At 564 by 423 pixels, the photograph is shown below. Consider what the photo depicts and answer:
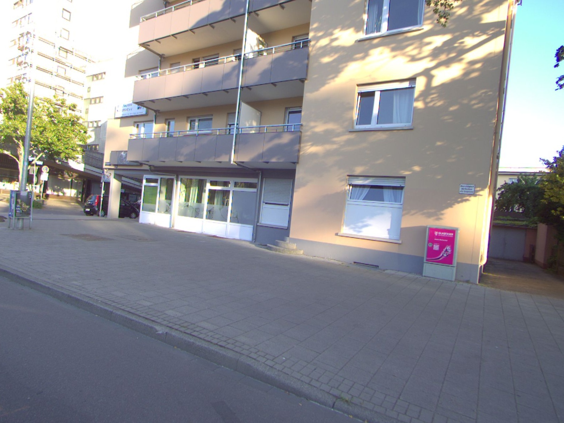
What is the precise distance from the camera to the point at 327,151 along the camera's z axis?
11.5 meters

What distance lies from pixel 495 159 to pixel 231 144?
8.57 metres

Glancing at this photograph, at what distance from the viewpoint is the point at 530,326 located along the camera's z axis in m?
5.83

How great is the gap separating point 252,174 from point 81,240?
23.8ft

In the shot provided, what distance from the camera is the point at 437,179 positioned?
32.0 feet

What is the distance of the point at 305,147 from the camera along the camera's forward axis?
39.1 ft

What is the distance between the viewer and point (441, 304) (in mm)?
6753

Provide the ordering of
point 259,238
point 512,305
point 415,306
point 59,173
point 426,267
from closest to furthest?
point 415,306, point 512,305, point 426,267, point 259,238, point 59,173

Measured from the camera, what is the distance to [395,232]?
34.2 ft

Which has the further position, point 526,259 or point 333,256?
point 526,259

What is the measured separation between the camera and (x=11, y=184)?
135ft

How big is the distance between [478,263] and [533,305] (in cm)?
195

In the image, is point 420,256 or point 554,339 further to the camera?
point 420,256

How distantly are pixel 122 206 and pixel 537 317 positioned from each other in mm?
24621

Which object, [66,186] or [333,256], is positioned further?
[66,186]

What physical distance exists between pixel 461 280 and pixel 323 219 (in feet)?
13.9

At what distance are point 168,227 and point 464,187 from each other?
1344 centimetres

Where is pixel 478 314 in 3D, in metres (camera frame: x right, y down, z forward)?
(3.48, 1.77, 6.31)

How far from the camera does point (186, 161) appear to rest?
584 inches

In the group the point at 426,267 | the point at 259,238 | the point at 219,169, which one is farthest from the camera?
the point at 219,169

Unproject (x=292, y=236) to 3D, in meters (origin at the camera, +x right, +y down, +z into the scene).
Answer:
(0.36, 0.83, 11.98)

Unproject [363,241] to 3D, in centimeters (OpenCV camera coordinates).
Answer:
(246, 89, 1074)

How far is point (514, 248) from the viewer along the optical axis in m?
25.5
